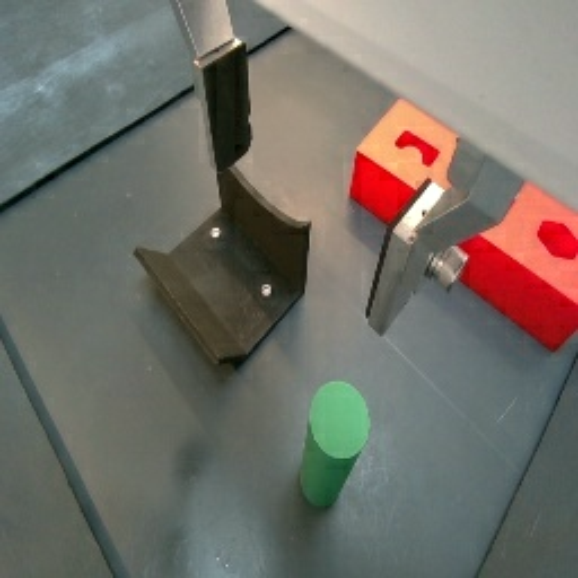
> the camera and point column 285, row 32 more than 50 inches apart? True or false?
false
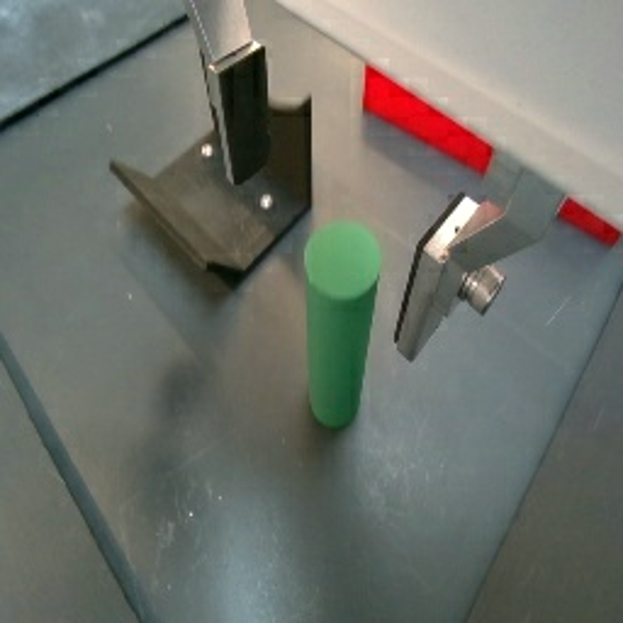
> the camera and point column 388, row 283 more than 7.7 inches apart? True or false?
true
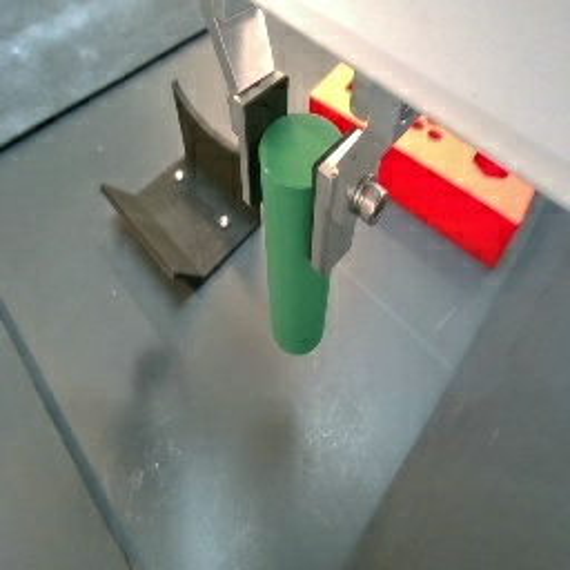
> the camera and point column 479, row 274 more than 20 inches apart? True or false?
false
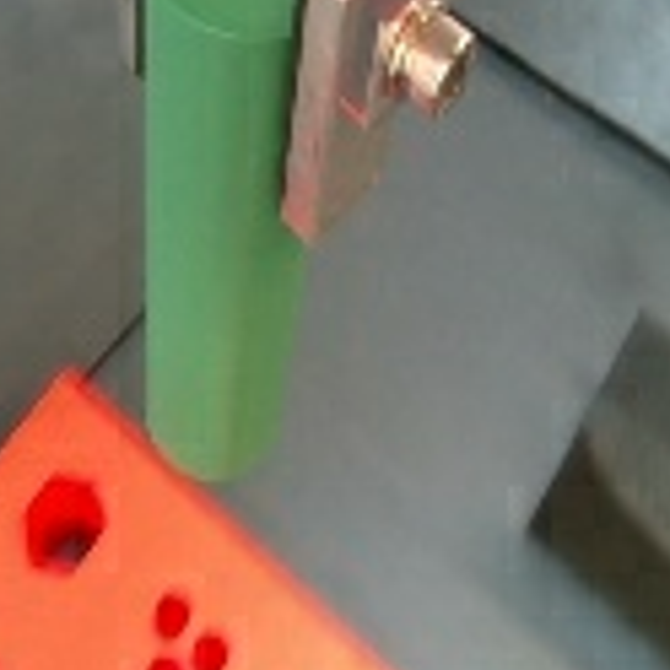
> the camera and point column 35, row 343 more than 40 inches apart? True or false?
false
